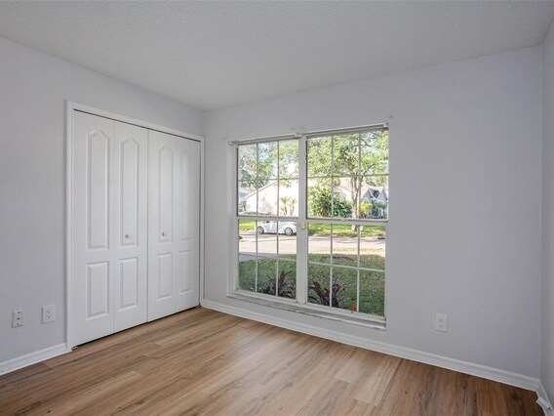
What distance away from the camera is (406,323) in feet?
9.06

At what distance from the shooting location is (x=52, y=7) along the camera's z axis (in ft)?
6.55

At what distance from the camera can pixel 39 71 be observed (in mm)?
2587

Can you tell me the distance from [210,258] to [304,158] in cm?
177

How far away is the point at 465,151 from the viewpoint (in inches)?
99.1

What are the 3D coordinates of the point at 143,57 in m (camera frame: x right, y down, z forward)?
(-1.10, -1.25, 2.63)

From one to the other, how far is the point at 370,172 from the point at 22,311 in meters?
3.15

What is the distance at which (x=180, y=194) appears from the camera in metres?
3.82

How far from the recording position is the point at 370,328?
2.91 metres

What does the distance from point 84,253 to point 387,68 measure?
3164mm

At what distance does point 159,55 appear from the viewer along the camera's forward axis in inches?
102

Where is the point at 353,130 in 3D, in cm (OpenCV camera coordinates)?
(75, -76, 309)

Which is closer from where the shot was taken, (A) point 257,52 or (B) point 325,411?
(B) point 325,411

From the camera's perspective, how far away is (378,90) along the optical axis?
2.91 m

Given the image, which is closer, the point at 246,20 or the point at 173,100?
the point at 246,20

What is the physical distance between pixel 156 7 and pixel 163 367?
2.57 metres

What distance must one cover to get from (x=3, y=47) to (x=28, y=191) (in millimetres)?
1081

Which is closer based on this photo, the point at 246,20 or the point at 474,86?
the point at 246,20

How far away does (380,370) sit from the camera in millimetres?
2515

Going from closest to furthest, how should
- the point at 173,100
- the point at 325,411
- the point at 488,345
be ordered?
the point at 325,411
the point at 488,345
the point at 173,100

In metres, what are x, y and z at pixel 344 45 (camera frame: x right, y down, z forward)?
(0.51, -1.21, 2.36)

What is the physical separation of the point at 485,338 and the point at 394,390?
849 millimetres

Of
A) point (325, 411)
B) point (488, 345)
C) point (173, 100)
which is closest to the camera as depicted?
point (325, 411)
